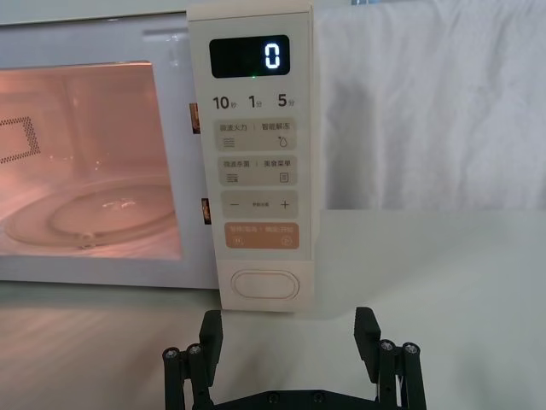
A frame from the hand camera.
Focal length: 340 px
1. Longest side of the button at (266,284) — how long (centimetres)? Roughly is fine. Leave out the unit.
6
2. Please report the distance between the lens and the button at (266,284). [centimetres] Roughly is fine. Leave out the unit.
28
